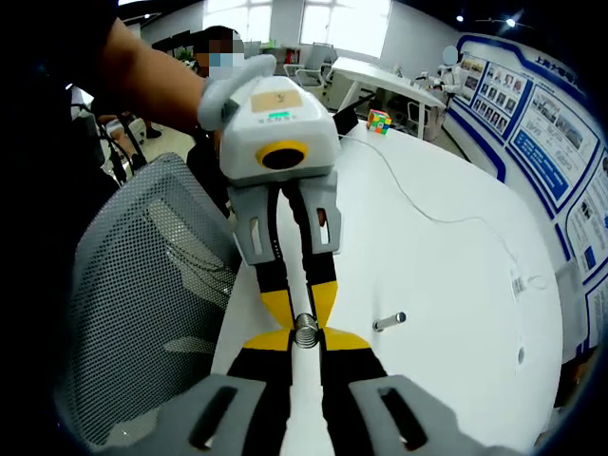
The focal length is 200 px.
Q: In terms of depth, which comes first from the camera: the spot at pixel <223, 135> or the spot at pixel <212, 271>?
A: The spot at pixel <223, 135>.
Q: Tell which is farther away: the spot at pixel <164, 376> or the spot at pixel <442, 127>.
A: The spot at pixel <442, 127>.
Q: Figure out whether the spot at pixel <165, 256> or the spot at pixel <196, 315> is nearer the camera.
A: The spot at pixel <165, 256>.
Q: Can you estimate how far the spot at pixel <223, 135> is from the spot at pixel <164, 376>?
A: 25.3 centimetres.
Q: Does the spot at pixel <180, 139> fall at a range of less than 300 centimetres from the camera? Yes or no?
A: Yes.
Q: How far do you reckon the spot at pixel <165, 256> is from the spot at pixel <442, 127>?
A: 449.4 centimetres.
